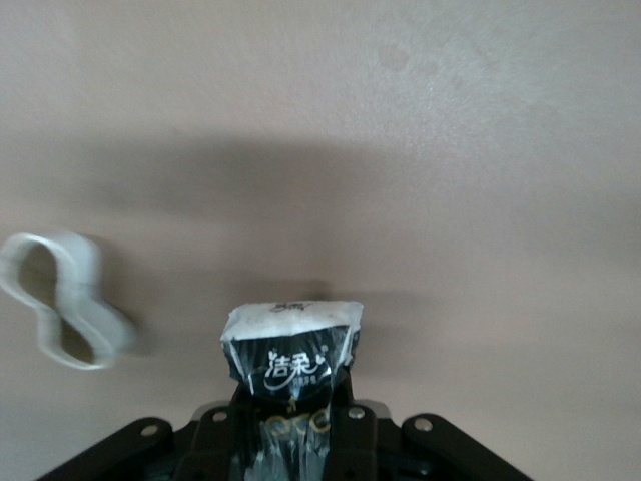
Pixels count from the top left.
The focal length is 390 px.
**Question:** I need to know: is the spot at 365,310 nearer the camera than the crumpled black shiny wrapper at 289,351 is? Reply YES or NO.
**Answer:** NO.

